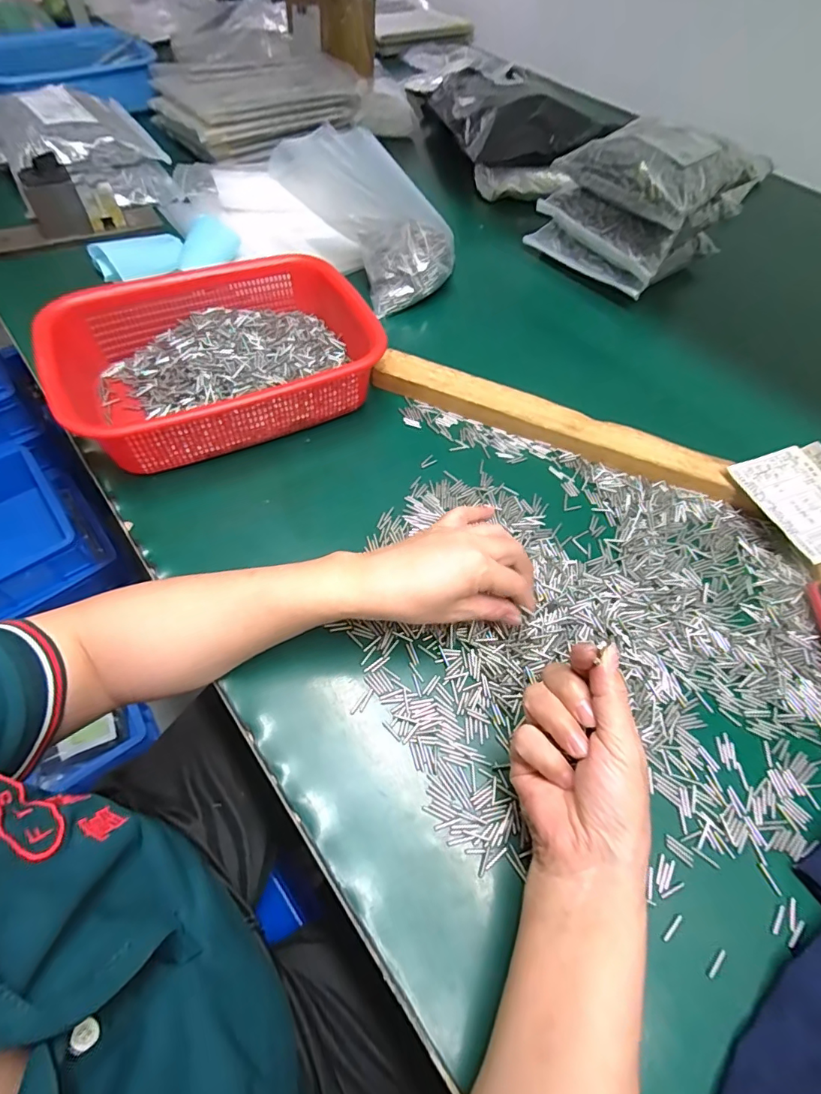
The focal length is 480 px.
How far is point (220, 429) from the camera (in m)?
0.437
